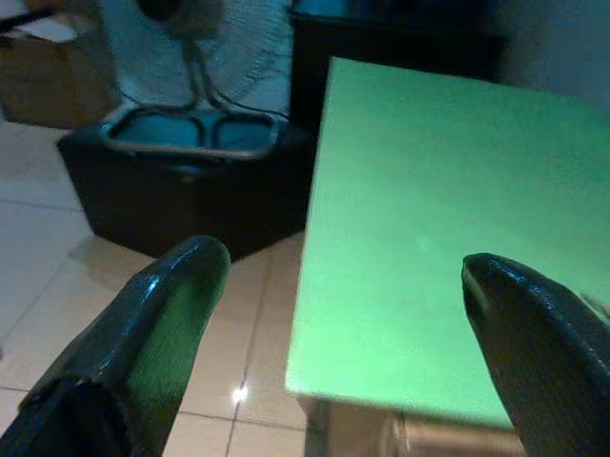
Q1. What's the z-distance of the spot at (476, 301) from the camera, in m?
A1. 0.093

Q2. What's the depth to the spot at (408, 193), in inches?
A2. 16.3

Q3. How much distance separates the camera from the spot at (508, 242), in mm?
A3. 377

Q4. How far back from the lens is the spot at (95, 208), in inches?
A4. 36.4

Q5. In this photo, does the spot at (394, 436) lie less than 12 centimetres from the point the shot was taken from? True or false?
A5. false

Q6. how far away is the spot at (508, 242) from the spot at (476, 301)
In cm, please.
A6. 32.4

